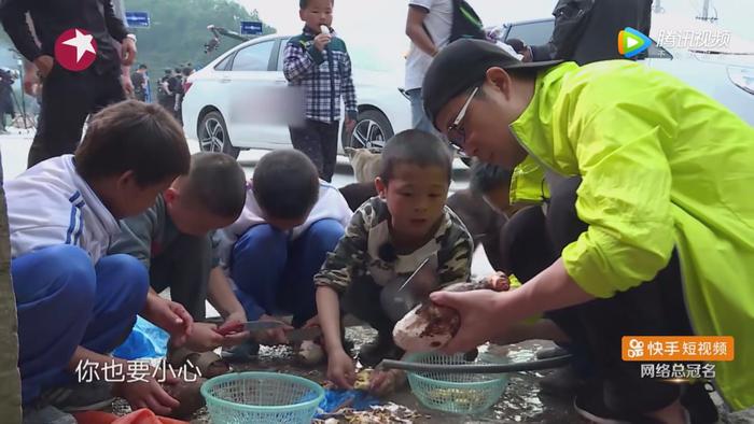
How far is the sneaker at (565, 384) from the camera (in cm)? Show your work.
Opposite edges: (540, 390), (585, 373)
Actual size parallel to the image plane ≈ 12.9 cm
Size in pixels = √((585 - 540)² + (390 - 373)²) = 48 px
Focal length ≈ 780 px
Distance = focal length · actual size / size in pixels = 780 · 12.9 / 48 = 209.6 cm
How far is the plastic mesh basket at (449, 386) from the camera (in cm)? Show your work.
Opposite edges: (407, 377), (509, 380)
Actual size parallel to the image plane ≈ 25.6 cm
Size in pixels = √((509 - 407)² + (380 - 377)²) = 102 px
Distance = focal length · actual size / size in pixels = 780 · 25.6 / 102 = 195.8 cm
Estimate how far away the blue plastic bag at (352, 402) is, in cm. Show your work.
Opposite edges: (318, 408), (378, 400)
Actual size parallel to the image plane ≈ 15.7 cm
Size in pixels = √((378 - 318)² + (408 - 400)²) = 61 px
Distance = focal length · actual size / size in pixels = 780 · 15.7 / 61 = 200.8 cm
